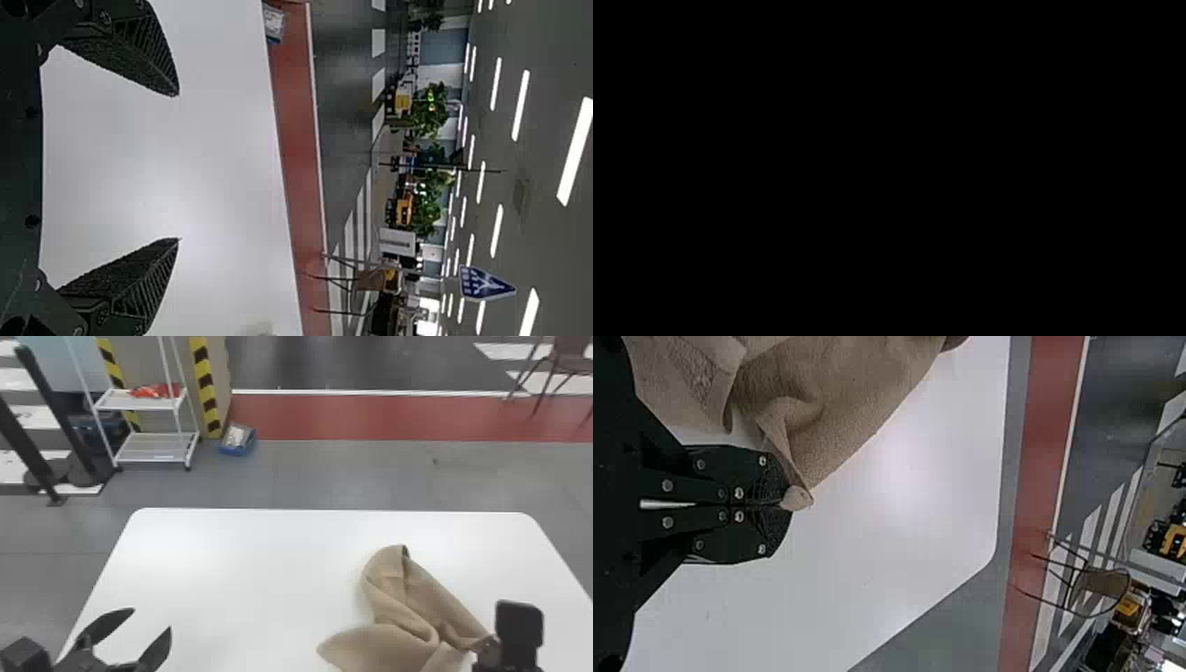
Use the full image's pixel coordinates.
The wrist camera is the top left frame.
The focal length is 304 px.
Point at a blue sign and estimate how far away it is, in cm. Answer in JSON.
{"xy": [488, 283], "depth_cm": 311.8}
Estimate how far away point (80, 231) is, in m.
0.323
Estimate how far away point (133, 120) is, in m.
0.360
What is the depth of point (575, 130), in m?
3.372
